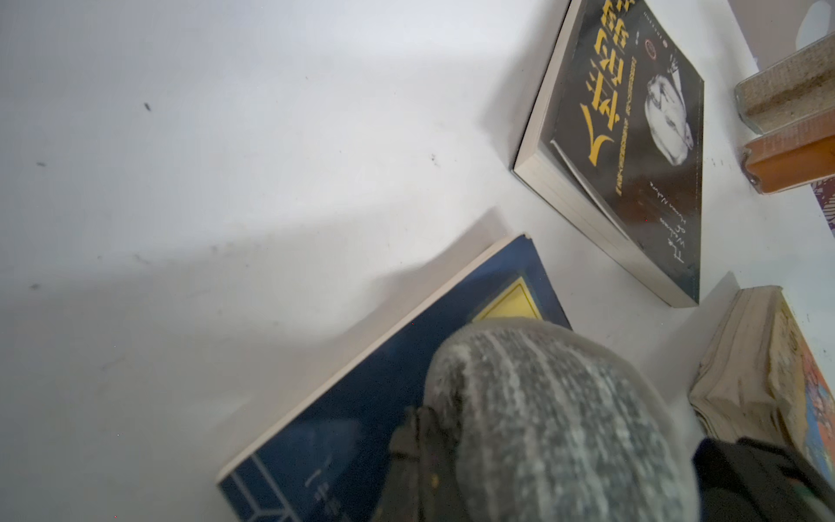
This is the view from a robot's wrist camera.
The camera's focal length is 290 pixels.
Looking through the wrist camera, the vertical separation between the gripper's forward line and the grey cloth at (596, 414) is twenty-four millimetres up.
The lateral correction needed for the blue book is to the left.
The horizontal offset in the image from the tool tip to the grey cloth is forty-four millimetres right.
